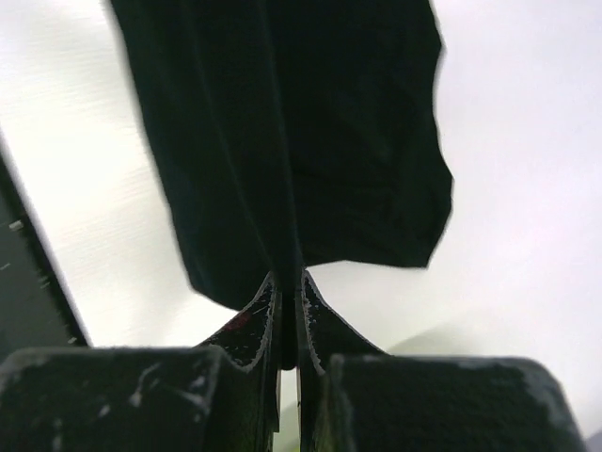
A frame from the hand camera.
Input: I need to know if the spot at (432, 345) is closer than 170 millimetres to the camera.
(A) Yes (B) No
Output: B
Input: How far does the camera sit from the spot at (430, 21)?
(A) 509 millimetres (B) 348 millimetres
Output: B
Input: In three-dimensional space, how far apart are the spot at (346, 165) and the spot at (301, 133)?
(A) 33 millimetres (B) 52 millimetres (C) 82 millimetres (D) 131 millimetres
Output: B
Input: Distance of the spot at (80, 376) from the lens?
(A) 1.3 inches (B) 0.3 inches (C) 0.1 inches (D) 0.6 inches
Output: A
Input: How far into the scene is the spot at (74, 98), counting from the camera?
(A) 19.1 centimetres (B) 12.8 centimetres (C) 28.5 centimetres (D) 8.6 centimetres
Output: C
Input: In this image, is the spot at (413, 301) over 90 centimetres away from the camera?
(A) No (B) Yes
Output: A
